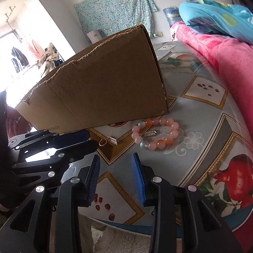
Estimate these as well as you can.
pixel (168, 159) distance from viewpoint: 117 millimeters
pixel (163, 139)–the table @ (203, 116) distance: 61 millimeters
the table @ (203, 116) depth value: 125 millimeters
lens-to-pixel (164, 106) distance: 148 millimeters
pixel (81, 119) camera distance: 188 millimeters
